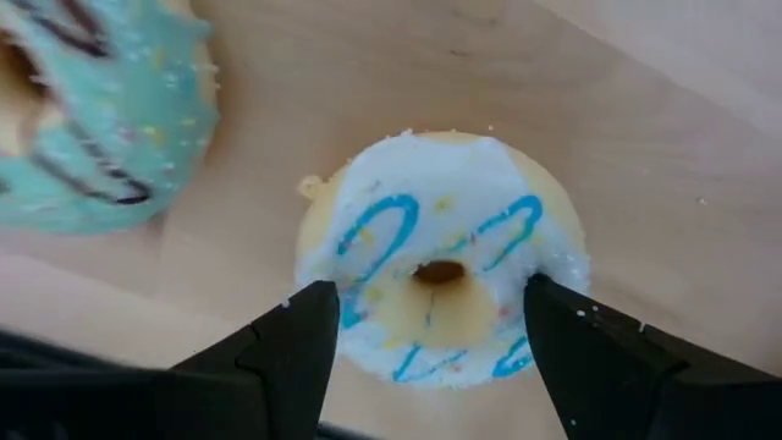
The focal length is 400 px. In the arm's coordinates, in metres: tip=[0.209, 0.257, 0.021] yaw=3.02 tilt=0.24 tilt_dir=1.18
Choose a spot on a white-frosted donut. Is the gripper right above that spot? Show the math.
White-frosted donut: pixel (441, 275)
Spot straight below the gripper: (431, 264)
Gap right in the picture ≈ 0.004 m
Gap up in the picture ≈ -0.005 m
Picture right, in the arm's axes = (cos(yaw), sin(yaw)) = (cos(3.02), sin(3.02)) = (-0.993, 0.121)
Picture up, in the arm's axes = (-sin(yaw), cos(yaw)) = (-0.121, -0.993)
Move = gap right × picture right + gap up × picture up = 0.004 × (-0.993, 0.121) + (-0.005) × (-0.121, -0.993) = (-0.003, 0.005) m
New position = tip + move = (0.209, 0.257) + (-0.003, 0.005) = (0.206, 0.262) m
Distance to move = √((-0.003)² + 0.005²) = 0.006 m
Lined up (within 0.02 m)? 0.006 < 0.02, so yes
